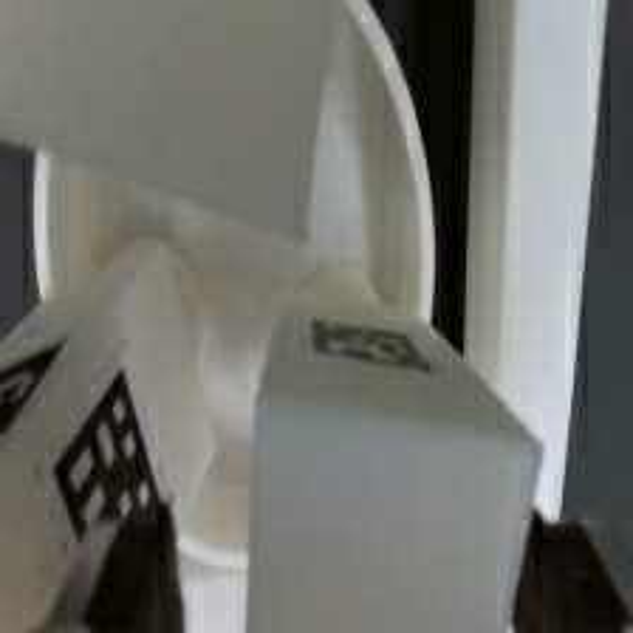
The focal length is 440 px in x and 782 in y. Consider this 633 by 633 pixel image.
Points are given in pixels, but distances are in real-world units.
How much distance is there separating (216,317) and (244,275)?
0.040 ft

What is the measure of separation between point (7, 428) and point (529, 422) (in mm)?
118

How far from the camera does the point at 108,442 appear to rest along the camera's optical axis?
3.45 inches

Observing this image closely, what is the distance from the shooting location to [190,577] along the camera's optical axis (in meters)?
0.135

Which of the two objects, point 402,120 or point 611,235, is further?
point 611,235

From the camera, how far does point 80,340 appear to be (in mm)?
87

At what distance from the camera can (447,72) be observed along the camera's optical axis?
5.11 inches

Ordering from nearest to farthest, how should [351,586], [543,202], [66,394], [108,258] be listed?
[351,586], [66,394], [543,202], [108,258]

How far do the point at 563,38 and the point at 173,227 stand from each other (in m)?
0.105

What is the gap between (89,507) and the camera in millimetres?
82

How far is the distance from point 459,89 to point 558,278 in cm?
4.1

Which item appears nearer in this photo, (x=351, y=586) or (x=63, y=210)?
(x=351, y=586)

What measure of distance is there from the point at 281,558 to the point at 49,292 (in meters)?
0.090

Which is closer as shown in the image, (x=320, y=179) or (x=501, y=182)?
(x=501, y=182)

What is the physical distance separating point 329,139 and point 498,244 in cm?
4.9

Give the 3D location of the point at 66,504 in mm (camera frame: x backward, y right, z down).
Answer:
(-78, -44, 19)

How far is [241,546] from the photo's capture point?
130 mm

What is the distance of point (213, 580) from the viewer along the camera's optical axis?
0.135 metres

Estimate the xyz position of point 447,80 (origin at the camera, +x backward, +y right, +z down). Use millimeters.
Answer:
(-130, 37, -38)

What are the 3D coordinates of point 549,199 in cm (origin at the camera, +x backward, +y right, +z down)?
(-10.7, 5.5, -1.5)

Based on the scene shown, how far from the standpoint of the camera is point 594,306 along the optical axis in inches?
5.76

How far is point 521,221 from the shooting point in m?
0.109

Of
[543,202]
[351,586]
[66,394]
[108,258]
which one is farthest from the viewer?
[108,258]
